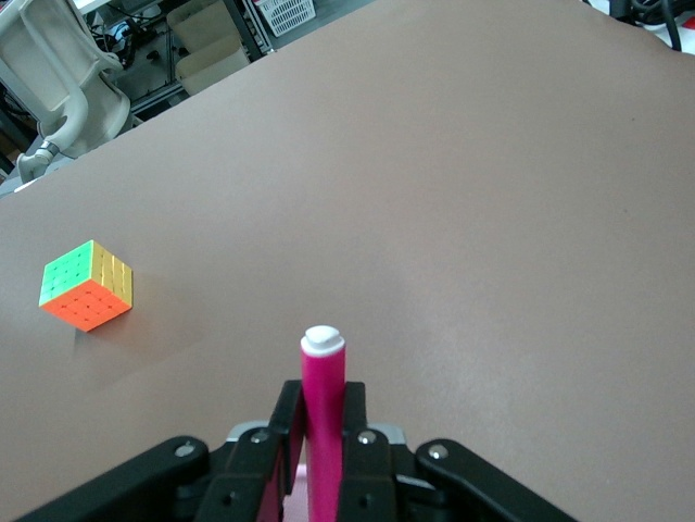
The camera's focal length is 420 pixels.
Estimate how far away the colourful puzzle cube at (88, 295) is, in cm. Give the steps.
True size ~ 8.0 cm
Opposite edges: (67, 254), (103, 322)
Size in pixels = sqrt((103 - 67)**2 + (322 - 254)**2) = 77 px
Distance = focal length * true size / size in pixels = 420 * 8.0 / 77 = 43.6 cm
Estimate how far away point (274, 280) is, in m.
0.408
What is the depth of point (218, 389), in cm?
35.9
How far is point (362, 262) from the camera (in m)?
0.386
